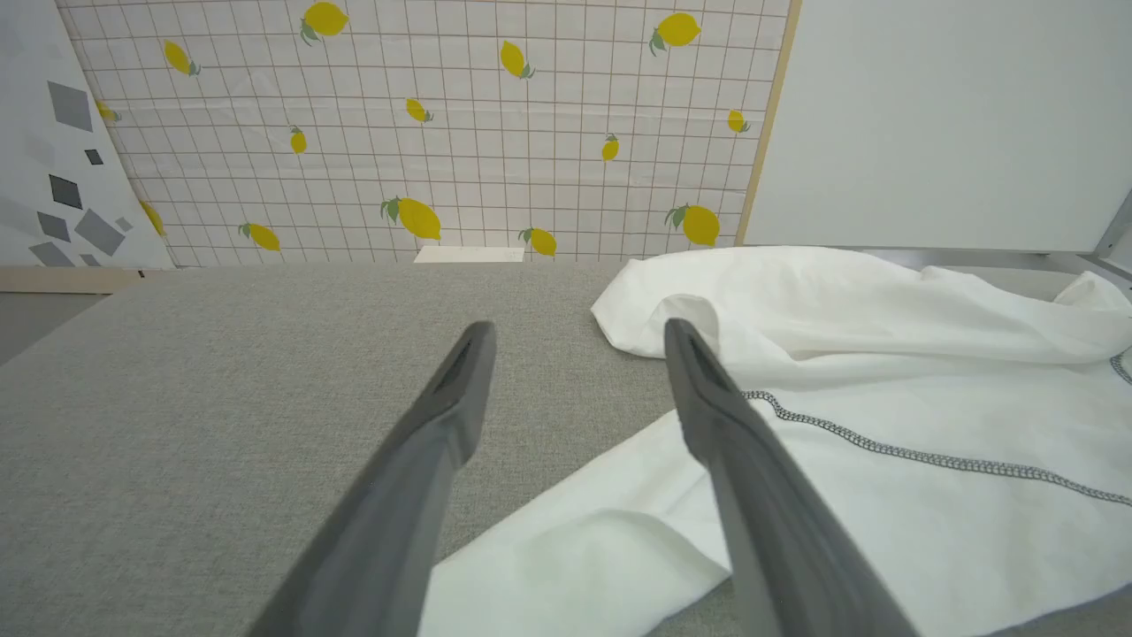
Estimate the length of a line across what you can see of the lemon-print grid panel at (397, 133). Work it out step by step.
True size ~ 125.7 cm
Opposite edges: (108, 133), (761, 133)
Size in pixels = 761 - 108 = 653 px
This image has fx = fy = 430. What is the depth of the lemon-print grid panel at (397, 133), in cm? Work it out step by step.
Distance = focal length * true size / size in pixels = 430 * 125.7 / 653 = 82.8 cm
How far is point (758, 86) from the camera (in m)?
0.776
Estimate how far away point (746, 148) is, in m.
0.834
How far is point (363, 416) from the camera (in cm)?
23.9
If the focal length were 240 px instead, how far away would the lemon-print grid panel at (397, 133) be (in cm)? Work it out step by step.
Distance = focal length * true size / size in pixels = 240 * 125.7 / 653 = 46.2 cm
